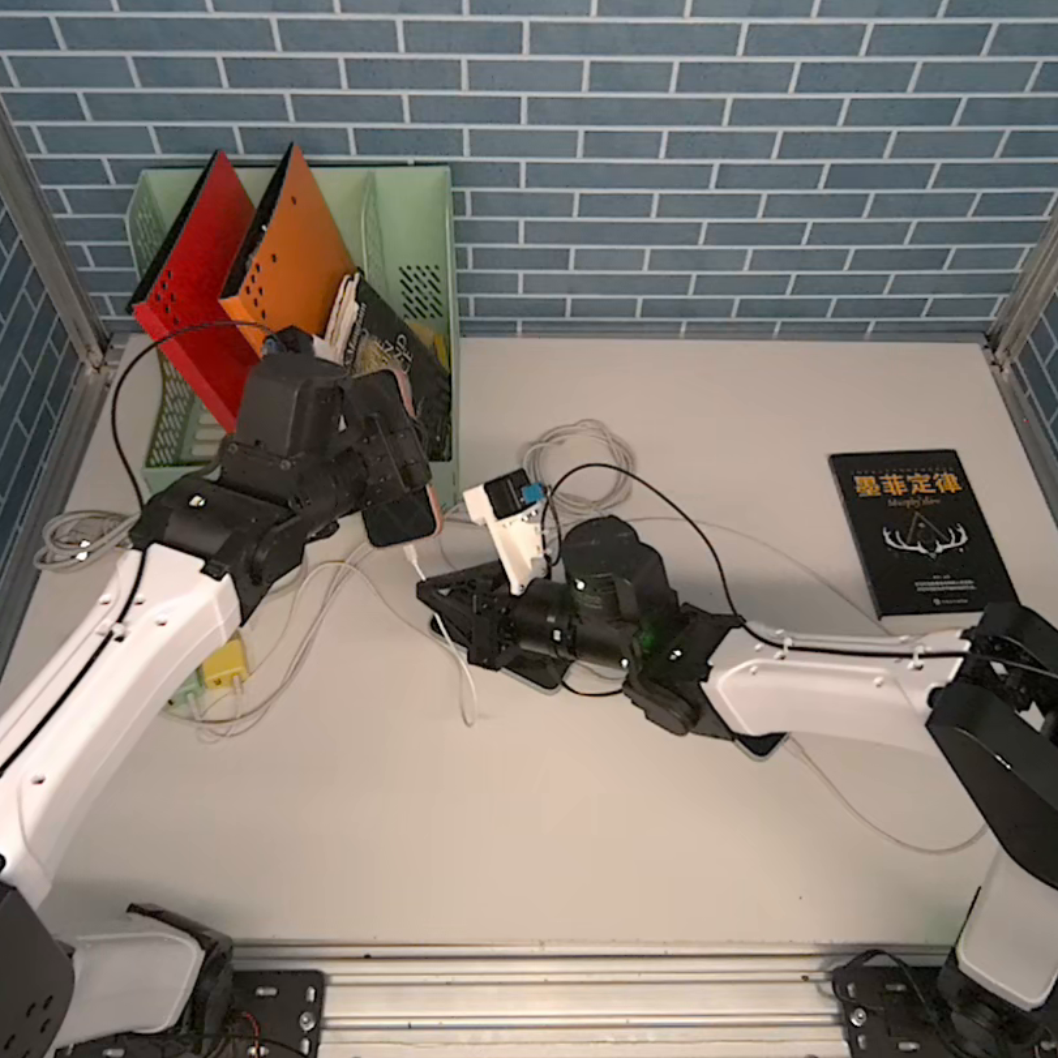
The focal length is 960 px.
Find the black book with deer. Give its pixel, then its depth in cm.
(926, 498), 106.2 cm
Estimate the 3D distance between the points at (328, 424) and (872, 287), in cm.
84.9
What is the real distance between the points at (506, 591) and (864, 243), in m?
0.688
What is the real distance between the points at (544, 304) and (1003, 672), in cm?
79.7
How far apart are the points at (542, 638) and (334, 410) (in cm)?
25.2
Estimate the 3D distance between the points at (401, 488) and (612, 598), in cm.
17.4
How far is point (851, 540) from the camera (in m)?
1.048
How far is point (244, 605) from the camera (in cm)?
55.6
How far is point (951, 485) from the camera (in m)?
1.078
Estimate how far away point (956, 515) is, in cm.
105.7
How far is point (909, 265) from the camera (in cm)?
118.7
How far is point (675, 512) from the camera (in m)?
0.815
